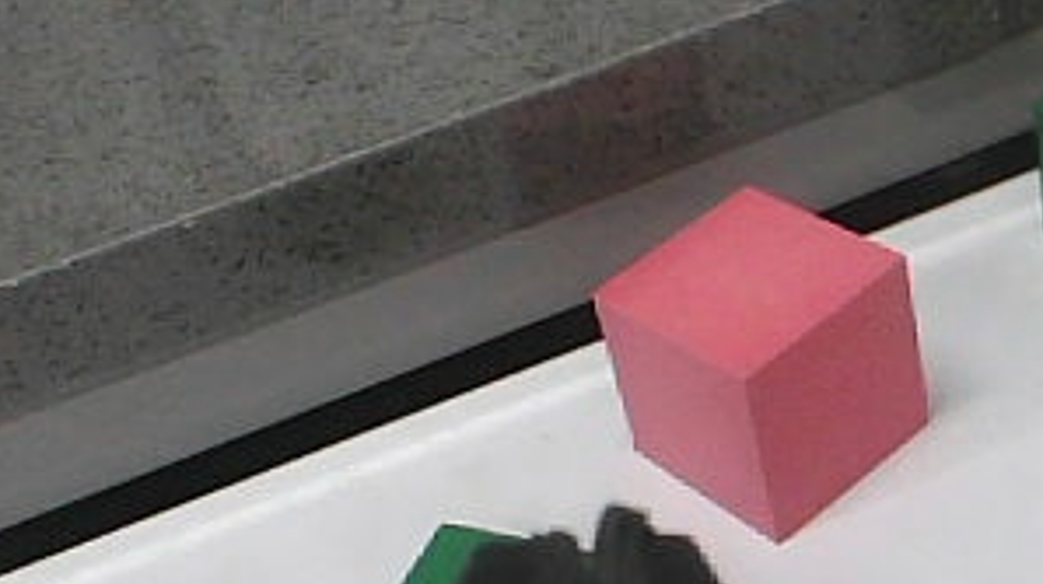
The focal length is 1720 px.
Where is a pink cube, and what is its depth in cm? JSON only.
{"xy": [761, 333], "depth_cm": 43.5}
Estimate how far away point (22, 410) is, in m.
0.492
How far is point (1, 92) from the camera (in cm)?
56.3
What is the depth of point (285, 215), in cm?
48.0
